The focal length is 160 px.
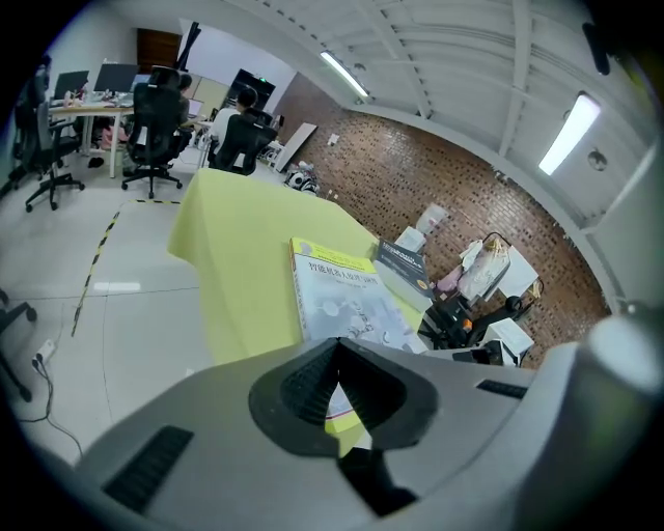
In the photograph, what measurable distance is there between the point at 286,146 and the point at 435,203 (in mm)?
4523

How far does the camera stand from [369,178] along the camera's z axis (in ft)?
9.412

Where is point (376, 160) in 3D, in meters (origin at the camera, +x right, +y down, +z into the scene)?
(0.822, -2.078, 2.755)

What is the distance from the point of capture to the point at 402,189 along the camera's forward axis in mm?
2498

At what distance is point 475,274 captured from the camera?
5.034 ft

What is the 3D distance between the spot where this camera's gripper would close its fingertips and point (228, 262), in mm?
166

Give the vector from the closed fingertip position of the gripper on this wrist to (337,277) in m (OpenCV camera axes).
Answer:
(-0.003, -0.031, 0.146)

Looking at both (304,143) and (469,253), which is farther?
(304,143)

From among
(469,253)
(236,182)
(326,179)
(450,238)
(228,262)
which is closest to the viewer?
(228,262)

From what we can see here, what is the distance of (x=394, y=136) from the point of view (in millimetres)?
2477

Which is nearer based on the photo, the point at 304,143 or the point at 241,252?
the point at 241,252

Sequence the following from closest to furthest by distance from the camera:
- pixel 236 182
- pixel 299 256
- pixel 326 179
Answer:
pixel 299 256 → pixel 236 182 → pixel 326 179

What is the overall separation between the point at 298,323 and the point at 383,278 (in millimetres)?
247

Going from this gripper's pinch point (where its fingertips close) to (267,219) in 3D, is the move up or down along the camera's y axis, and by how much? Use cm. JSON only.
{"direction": "up", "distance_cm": 14.5}

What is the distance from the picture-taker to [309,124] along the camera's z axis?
381.7 cm

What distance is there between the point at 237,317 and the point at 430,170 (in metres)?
3.103

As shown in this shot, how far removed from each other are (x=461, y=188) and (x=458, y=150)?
27.03 inches

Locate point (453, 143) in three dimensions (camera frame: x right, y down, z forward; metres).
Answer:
(1.984, -2.013, 1.853)

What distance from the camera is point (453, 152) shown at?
1882 millimetres

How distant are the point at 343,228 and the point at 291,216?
0.198 meters

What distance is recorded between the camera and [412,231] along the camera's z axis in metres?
2.157

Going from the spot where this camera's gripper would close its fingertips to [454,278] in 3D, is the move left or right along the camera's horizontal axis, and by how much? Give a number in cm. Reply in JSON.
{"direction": "right", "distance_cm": 148.7}

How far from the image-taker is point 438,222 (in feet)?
6.669

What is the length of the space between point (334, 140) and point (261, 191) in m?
4.154

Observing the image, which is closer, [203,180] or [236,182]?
[203,180]

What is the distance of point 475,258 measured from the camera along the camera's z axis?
162.8 cm

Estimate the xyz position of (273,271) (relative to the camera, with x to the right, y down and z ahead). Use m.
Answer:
(-0.085, 0.010, 0.209)
